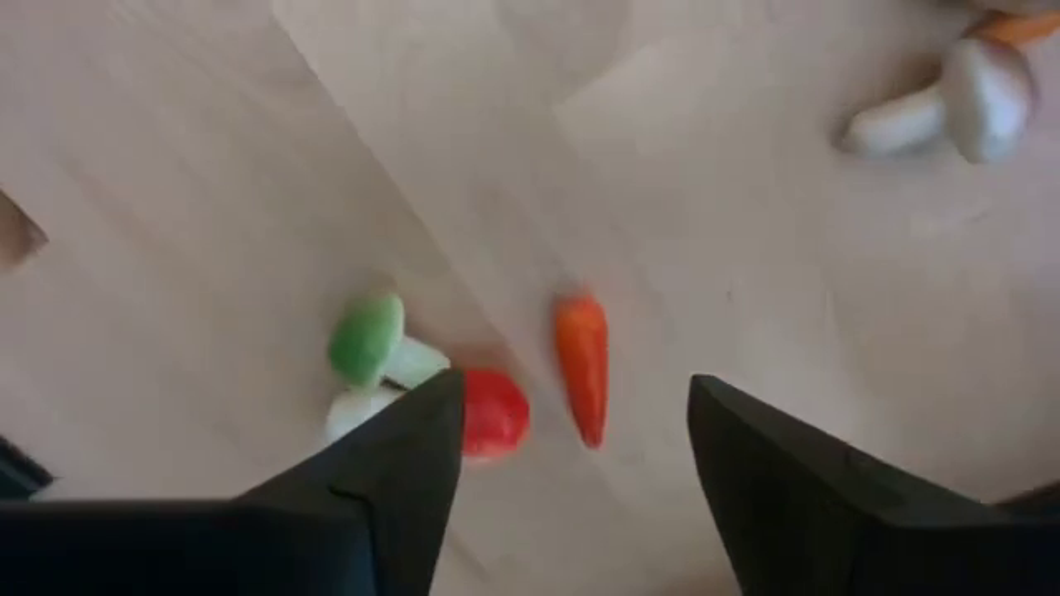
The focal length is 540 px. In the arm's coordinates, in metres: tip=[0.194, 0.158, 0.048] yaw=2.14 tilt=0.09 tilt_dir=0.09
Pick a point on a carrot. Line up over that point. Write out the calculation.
Carrot: pixel (580, 312)
Spot straight below the gripper: (575, 282)
Gap right in the image ≈ 0.002 m
Gap up in the image ≈ -0.007 m
Image right, in the arm's axes = (cos(yaw), sin(yaw)) = (cos(2.14), sin(2.14)) = (-0.539, 0.842)
Image up, in the arm's axes = (-sin(yaw), cos(yaw)) = (-0.842, -0.539)
Move = gap right · image right + gap up · image up = 0.002 · (-0.539, 0.842) + (-0.007) · (-0.842, -0.539) = (0.005, 0.005) m
New position = tip + move = (0.194, 0.158) + (0.005, 0.005) = (0.199, 0.163) m
Distance to move = √(0.005² + 0.005²) = 0.007 m
Lined up already (within 0.02 m)? 0.007 < 0.02, so yes
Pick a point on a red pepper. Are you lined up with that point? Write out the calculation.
Red pepper: pixel (494, 403)
Spot straight below the gripper: (575, 282)
Gap right in the image ≈ -0.024 m
Gap up in the image ≈ -0.031 m
Image right, in the arm's axes = (cos(yaw), sin(yaw)) = (cos(2.14), sin(2.14)) = (-0.539, 0.842)
Image up, in the arm's axes = (-sin(yaw), cos(yaw)) = (-0.842, -0.539)
Move = gap right · image right + gap up · image up = -0.024 · (-0.539, 0.842) + (-0.031) · (-0.842, -0.539) = (0.039, -0.003) m
New position = tip + move = (0.194, 0.158) + (0.039, -0.003) = (0.233, 0.155) m
Distance to move = √(0.039² + (-0.003)²) = 0.039 m
Lined up (within 0.02 m)? 0.039 ≥ 0.02, so no
